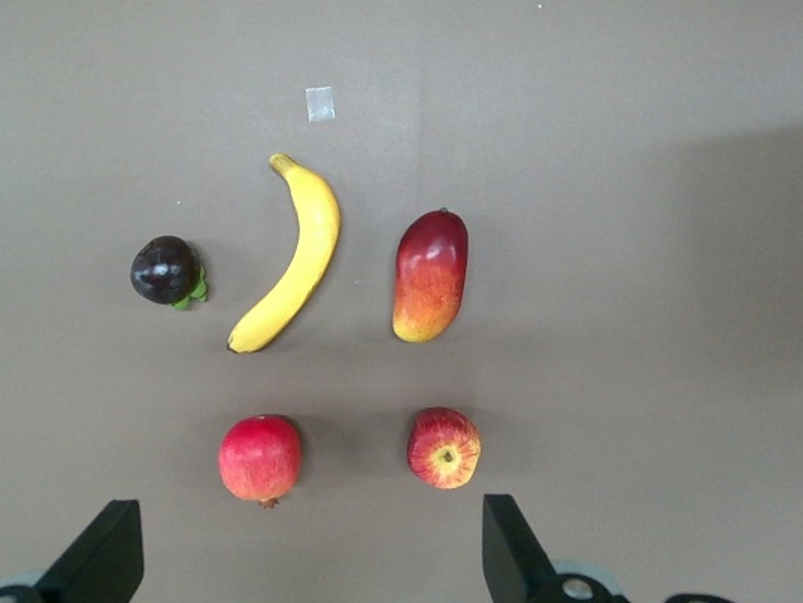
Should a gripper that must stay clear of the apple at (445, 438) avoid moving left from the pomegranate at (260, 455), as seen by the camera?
no
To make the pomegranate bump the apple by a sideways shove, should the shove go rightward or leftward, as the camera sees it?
rightward
